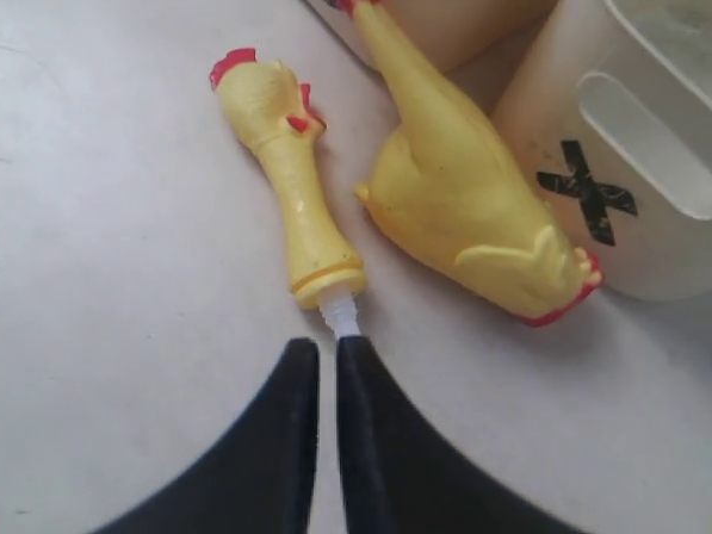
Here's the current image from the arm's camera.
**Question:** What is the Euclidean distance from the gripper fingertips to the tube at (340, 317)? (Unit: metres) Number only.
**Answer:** 0.166

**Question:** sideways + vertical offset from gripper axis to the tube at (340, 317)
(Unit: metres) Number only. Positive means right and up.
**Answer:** (0.006, -0.070)

